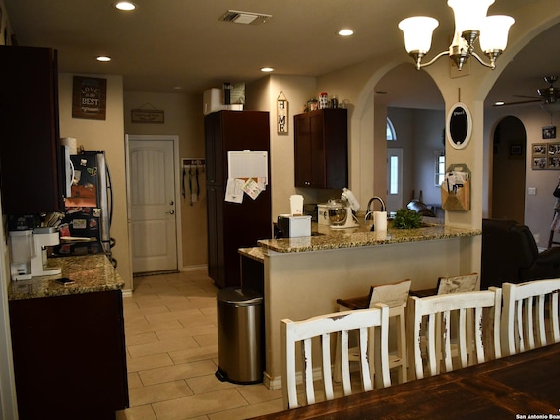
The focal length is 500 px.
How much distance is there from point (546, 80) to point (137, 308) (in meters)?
5.84

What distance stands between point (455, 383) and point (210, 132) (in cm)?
501

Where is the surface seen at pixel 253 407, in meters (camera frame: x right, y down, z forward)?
(-0.17, 1.28, 3.23)

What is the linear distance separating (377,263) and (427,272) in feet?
1.71

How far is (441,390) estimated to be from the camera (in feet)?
5.61

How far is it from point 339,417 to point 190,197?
6.15 metres

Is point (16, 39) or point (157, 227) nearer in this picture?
point (16, 39)

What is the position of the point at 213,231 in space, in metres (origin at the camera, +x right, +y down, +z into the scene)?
(-0.85, 0.28, 6.37)

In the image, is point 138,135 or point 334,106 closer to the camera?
point 334,106

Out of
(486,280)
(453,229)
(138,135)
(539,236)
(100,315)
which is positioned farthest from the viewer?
(539,236)

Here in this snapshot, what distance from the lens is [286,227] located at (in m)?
3.83

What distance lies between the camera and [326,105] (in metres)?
5.53

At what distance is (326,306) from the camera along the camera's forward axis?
11.9 feet

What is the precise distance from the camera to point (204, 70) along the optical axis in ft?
18.3

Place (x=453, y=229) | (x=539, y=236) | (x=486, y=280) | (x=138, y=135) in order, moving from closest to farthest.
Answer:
(x=453, y=229)
(x=486, y=280)
(x=138, y=135)
(x=539, y=236)

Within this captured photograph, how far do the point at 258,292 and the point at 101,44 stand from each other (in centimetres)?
257

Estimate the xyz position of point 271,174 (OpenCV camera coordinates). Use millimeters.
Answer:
(-107, -428, 6037)

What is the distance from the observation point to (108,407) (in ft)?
9.37

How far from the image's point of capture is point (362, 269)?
3749 mm

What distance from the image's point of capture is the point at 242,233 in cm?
599

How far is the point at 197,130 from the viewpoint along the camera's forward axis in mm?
7408

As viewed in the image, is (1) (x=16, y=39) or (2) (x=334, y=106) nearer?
(1) (x=16, y=39)

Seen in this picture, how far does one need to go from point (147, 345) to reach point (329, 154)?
269cm
